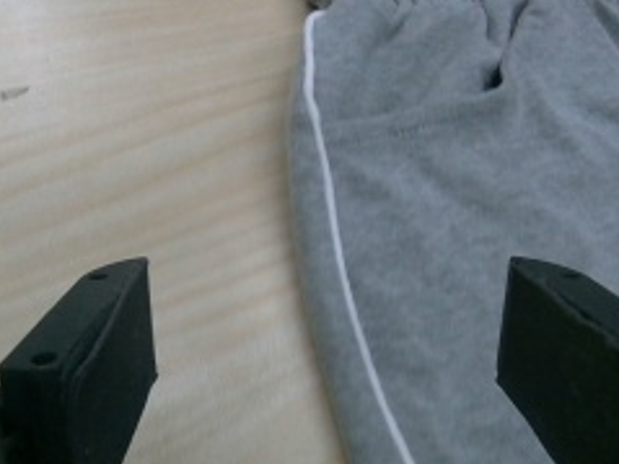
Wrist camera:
Compute the depth of point (516, 138) in camera coordinates. In inches, please. A rough figure will do. -> 8 inches.
Taking point (63, 462) as the closer one, how much farther is point (53, 226), in inches? A rough figure will do. -> My estimate is 4 inches.
depth of point (273, 110)
In inches, please. A rough figure will do. -> I'd estimate 8 inches.
point (84, 97) further from lens than point (252, 14) -> No.
Is point (446, 431) out past 10 inches from the camera? -> No.
Estimate the real-world distance between point (53, 226) and point (446, 431). In inches, please. A rough figure will do. -> ~5 inches
What is the distance between point (84, 97) and point (252, 14), measured point to point, in inches? A rough figure will do. -> The distance is about 3 inches.
